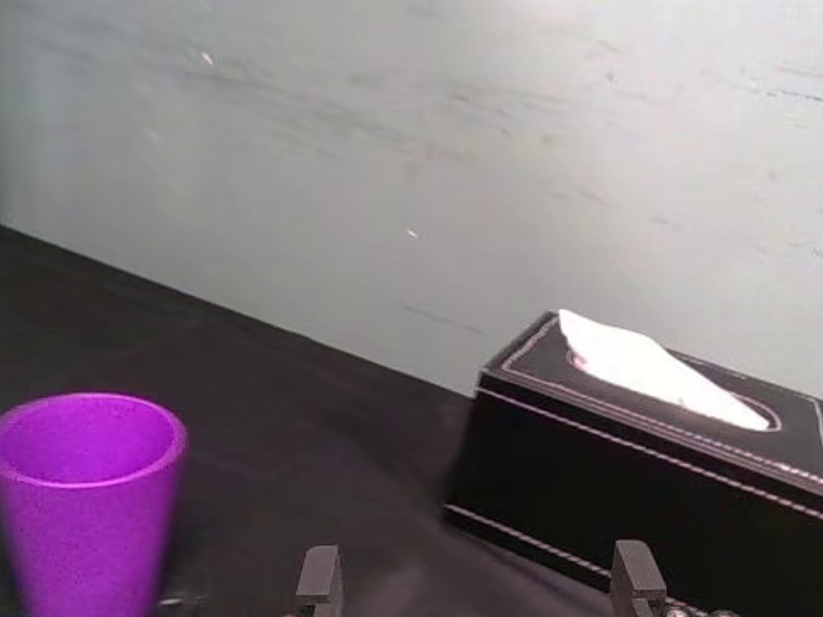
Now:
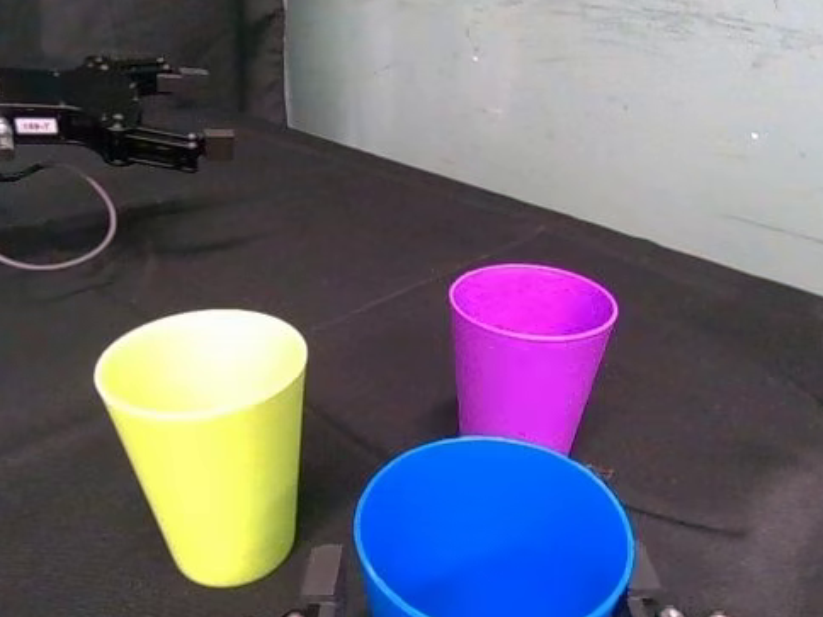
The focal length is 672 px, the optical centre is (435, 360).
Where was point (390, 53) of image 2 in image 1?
[60, 118]
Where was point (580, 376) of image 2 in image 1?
[135, 517]
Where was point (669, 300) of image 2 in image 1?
[306, 398]
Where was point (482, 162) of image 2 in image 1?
[164, 239]
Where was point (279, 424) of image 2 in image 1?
out of view
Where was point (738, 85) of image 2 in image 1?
[395, 188]
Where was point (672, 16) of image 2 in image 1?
[336, 120]
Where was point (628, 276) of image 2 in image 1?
[272, 374]
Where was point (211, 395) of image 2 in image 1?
out of view
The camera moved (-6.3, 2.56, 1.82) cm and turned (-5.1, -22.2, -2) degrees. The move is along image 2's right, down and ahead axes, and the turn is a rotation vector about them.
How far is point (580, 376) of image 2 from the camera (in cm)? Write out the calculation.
In image 1: (135, 517)
Lens distortion: small
Without the rotation = (135, 517) rotated by (5.1, 22.2, 2) degrees = (412, 438)
Disparity in x = 412 - 580 = -168 px
Pixels from centre = 412 - 435 = -23 px
Depth = (focal length × move right - pixels from centre × move ahead) / disparity = (672 × (-6.3) - (-23) × 1.82) / (-168) = (-4233.6 - (-41.86)) / (-168) = -4191.74 / (-168) = 25.0 cm
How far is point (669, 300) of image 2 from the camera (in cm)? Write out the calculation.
In image 1: (306, 398)
Lens distortion: small
Without the rotation = (306, 398) rotated by (5.1, 22.2, 2) degrees = (570, 337)
Disparity in x = 570 - 669 = -99 px
Pixels from centre = 570 - 435 = 135 px
Depth = (focal length × move right - pixels from centre × move ahead) / disparity = (672 × (-6.3) - 135 × 1.82) / (-99) = (-4233.6 - 245.7) / (-99) = -4479.3 / (-99) = 45.2 cm
